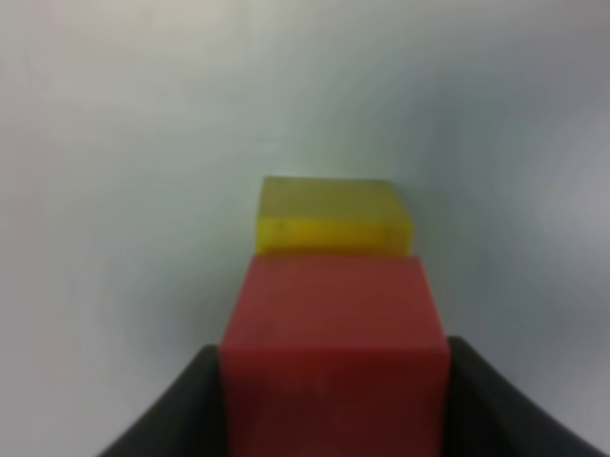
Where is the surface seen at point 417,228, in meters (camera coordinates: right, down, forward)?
(0.036, 0.000, 0.191)

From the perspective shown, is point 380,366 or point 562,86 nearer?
point 380,366

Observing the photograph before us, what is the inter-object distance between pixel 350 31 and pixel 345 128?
0.03 metres

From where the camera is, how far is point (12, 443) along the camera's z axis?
20.1cm

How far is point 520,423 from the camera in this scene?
8.6 centimetres

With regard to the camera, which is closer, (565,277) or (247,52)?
(247,52)

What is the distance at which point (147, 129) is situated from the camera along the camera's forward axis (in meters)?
0.18

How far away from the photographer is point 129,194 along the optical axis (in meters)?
0.18

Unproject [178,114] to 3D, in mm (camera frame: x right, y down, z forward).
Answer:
(-39, -35, 175)

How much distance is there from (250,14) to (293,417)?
0.11m

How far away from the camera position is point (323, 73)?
173 millimetres

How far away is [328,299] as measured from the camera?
0.13m

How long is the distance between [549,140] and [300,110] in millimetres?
77

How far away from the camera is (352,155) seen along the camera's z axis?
180mm

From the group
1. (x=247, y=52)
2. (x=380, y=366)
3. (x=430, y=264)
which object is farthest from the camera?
(x=430, y=264)

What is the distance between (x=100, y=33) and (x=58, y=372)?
109 mm

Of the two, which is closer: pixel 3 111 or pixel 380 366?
pixel 380 366

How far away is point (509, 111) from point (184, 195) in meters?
0.10

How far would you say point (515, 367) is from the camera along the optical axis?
208 mm

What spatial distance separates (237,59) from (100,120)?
45mm

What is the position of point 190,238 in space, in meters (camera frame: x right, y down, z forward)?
(-0.037, 0.003, 0.183)

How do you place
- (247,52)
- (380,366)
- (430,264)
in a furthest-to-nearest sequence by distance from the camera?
1. (430,264)
2. (247,52)
3. (380,366)

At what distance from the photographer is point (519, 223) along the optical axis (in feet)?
0.62
